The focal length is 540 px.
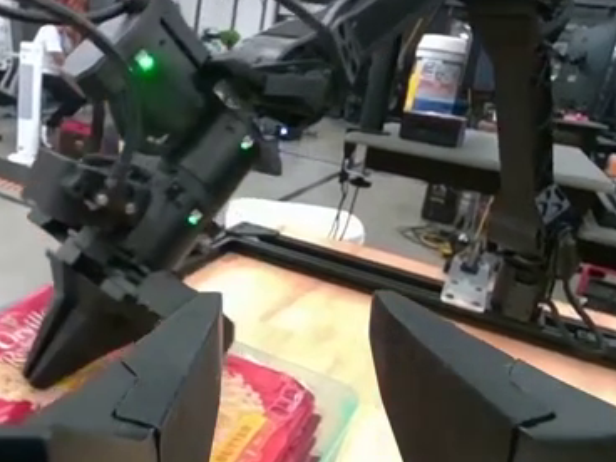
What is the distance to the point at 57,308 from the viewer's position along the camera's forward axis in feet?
1.018

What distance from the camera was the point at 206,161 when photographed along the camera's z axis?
0.329 m

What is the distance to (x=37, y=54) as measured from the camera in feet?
13.190

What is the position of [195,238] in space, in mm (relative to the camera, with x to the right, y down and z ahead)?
(-71, 5, 334)

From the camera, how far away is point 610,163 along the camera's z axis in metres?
3.183

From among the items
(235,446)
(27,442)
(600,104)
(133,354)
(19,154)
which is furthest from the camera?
(19,154)

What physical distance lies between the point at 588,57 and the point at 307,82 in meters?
3.555

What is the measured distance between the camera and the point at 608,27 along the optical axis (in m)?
3.405

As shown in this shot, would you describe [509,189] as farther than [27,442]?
Yes

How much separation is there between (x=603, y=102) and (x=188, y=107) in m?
3.623

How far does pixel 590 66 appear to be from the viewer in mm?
3361

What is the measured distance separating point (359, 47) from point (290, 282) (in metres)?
0.363

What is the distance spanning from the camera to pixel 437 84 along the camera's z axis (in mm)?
1199

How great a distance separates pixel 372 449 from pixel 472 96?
819 mm

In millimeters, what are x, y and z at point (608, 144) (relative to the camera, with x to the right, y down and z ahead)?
(1627, -472, 3148)

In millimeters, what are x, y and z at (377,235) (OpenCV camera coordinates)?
(407, 25, 3350)

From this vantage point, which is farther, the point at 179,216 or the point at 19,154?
the point at 19,154

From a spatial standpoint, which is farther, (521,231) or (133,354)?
(521,231)

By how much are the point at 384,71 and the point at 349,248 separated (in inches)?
16.72

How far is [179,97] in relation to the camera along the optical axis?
1.025 feet

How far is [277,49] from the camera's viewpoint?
34.5cm

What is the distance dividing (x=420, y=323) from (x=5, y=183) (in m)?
3.989

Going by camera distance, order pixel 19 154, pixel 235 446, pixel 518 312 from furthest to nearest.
pixel 19 154 → pixel 518 312 → pixel 235 446
